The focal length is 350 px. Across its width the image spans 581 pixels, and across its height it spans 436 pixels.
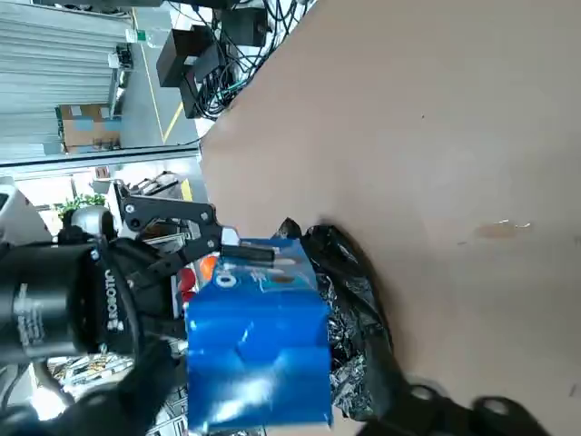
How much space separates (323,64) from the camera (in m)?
0.682

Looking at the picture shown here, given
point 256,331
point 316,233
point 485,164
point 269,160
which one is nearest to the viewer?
point 256,331

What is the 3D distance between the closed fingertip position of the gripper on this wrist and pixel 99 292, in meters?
0.127

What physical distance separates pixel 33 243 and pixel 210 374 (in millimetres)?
176

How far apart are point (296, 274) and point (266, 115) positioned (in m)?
0.776

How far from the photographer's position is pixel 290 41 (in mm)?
755

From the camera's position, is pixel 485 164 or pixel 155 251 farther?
pixel 485 164

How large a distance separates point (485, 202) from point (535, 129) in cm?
10.6

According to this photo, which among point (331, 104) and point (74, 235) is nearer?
point (74, 235)

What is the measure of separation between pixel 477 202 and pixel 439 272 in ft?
0.421

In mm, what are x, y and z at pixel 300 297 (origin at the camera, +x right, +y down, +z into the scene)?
(4, 31, 140)

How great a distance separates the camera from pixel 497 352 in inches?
19.25

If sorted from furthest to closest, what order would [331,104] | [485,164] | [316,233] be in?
[316,233] > [331,104] > [485,164]

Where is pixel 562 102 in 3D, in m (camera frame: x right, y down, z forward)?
(0.294, -0.128, 0.379)

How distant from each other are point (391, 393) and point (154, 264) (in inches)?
6.97

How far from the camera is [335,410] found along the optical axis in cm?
86.1

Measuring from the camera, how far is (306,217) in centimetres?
82.1

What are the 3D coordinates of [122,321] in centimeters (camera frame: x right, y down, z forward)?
(-10.5, 6.3, 21.6)

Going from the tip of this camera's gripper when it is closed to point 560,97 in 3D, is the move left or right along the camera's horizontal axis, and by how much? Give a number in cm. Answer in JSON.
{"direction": "right", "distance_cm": 30.1}

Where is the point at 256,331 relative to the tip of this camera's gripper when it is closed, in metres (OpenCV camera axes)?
(-0.005, -0.013, -0.025)

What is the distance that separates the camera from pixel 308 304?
134mm

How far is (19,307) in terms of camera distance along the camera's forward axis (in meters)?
0.191

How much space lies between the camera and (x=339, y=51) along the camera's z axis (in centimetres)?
63.9

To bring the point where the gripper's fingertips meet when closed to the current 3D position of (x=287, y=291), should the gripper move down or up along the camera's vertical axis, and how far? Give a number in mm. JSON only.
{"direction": "up", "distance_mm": 25}

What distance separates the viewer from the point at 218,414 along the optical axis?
129 mm

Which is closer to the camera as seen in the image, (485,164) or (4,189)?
(4,189)

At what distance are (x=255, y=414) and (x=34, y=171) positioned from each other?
124.7 cm
